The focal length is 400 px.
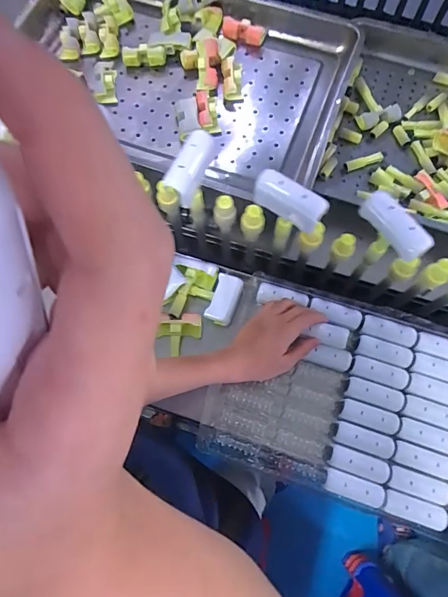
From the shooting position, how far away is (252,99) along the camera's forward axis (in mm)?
701

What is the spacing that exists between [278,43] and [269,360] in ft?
1.85

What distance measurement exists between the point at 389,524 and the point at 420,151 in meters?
1.13

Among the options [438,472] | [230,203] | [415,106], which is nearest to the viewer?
[230,203]

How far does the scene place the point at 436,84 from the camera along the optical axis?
0.78 metres

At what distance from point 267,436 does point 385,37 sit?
794 millimetres

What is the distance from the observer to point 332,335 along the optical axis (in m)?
0.56

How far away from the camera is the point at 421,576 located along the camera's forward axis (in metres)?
0.98

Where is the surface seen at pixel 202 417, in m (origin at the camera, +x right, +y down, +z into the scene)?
(-0.031, 0.173, 0.582)

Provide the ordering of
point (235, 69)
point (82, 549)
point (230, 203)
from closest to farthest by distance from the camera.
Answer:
point (82, 549), point (230, 203), point (235, 69)

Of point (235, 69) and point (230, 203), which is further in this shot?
point (235, 69)

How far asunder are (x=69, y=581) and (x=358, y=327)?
1.781ft

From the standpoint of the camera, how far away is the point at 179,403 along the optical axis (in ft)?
1.94

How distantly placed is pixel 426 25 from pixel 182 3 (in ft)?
1.64

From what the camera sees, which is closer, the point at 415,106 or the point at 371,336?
the point at 371,336

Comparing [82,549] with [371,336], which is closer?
[82,549]

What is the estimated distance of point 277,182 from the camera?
16.13 inches

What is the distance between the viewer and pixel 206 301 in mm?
631

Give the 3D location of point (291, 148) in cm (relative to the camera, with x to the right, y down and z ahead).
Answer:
(11.5, -25.5, 68.4)

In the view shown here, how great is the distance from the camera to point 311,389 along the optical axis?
576 mm

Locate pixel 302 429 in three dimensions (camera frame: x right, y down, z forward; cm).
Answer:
(10.8, 18.0, 55.2)

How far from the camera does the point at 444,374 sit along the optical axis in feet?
1.87

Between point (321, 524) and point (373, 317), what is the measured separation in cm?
95.2
